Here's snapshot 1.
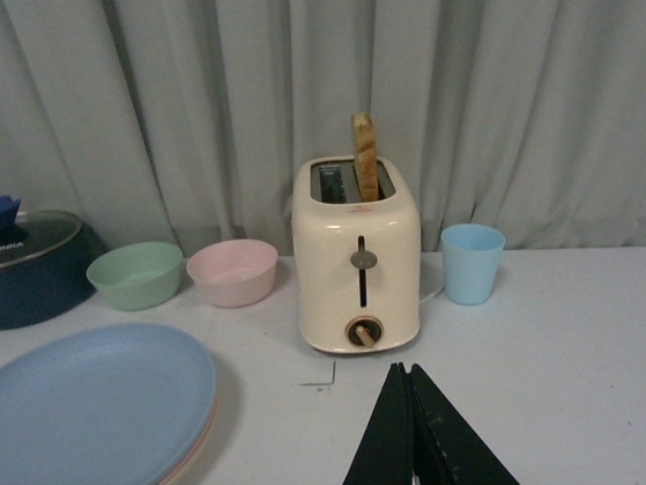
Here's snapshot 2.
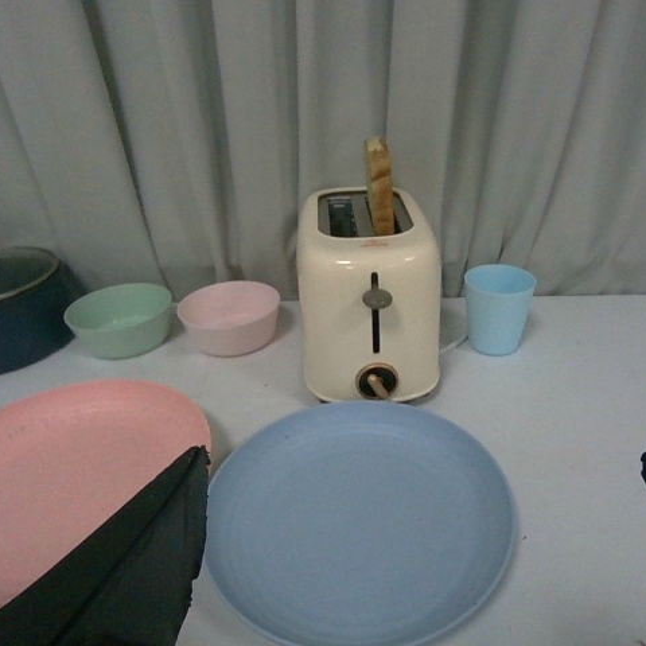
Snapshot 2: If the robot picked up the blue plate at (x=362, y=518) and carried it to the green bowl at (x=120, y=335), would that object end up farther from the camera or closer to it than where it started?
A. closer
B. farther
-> B.
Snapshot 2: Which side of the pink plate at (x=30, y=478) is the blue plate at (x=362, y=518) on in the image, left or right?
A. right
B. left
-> A.
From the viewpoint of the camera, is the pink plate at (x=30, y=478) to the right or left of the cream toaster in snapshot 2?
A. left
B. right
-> A.
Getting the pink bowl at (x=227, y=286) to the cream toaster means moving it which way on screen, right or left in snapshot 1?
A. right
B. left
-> A.
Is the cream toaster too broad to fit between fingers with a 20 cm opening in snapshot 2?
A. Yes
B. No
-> B.
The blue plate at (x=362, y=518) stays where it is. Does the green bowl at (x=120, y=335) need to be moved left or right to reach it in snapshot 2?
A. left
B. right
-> B.
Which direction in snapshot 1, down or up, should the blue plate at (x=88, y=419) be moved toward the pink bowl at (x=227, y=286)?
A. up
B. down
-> A.
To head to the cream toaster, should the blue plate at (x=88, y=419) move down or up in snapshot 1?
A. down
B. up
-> B.
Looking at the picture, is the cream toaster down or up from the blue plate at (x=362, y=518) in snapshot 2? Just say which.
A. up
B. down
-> A.
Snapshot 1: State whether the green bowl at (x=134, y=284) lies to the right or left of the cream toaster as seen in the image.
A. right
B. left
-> B.
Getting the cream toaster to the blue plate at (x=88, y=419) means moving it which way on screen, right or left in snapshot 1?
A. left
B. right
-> A.
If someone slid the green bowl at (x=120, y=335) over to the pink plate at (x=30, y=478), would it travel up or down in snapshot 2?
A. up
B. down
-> B.
